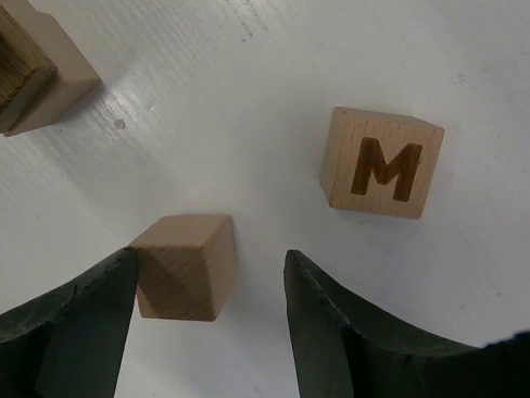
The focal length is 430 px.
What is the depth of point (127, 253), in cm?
13.9
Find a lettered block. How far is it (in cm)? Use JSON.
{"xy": [381, 156], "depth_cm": 13.1}
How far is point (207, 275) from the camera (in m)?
0.15
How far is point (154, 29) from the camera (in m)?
0.15
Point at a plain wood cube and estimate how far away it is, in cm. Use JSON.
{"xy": [188, 268], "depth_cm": 14.6}
